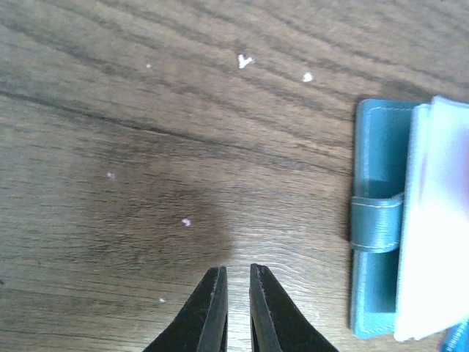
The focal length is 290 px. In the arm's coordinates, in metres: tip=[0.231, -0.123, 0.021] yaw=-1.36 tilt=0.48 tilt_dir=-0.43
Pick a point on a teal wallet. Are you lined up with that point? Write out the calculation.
Teal wallet: at (383, 120)
Where the gripper would land: (227, 267)
Gap right in the picture ≈ 0.067 m
Gap up in the picture ≈ 0.056 m
Picture right, in the arm's axes = (cos(yaw), sin(yaw)) = (cos(-1.36), sin(-1.36)) = (0.209, -0.978)
Picture up, in the arm's axes = (-sin(yaw), cos(yaw)) = (0.978, 0.209)
Move = gap right × picture right + gap up × picture up = 0.067 × (0.209, -0.978) + 0.056 × (0.978, 0.209) = (0.069, -0.054) m
Target = tip + move = (0.231, -0.123) + (0.069, -0.054) = (0.300, -0.177) m
Length of the move = √(0.069² + (-0.054)²) = 0.088 m
Lined up (within 0.02 m)? 0.088 ≥ 0.02, so no
